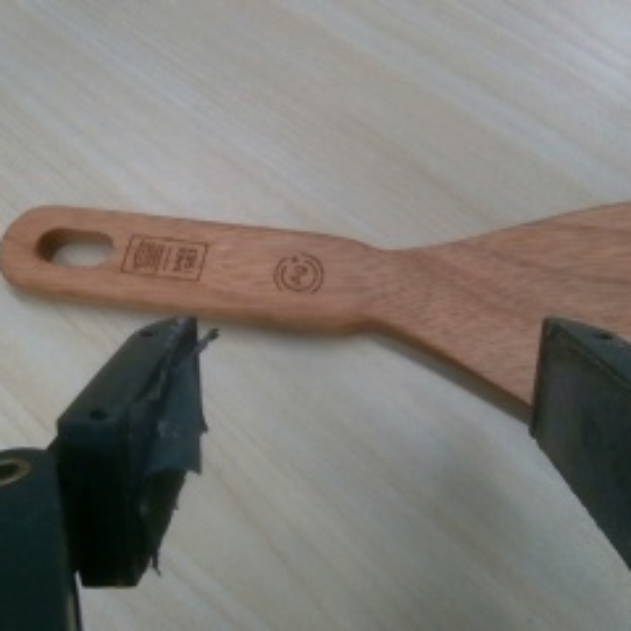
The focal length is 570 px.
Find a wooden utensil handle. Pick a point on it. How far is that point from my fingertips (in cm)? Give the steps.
Where the fingertips would meet: pixel (359, 348), depth ≈ 11.2 cm
Wooden utensil handle: pixel (216, 269), depth ≈ 13.7 cm
Ahead = object depth - fingertip depth = 13.7 - 11.2 = 2.5 cm
Right of the fingertips ≈ -3.2 cm
Down from the fingertips ≈ -1.7 cm
Distance = sqrt(ahead^2 + right^2 + down^2) = sqrt(2.5^2 + (-3.2)^2 + (-1.7)^2) = 4.4 cm
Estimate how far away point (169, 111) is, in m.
0.169
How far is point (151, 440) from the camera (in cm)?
7.3
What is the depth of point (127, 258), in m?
0.141
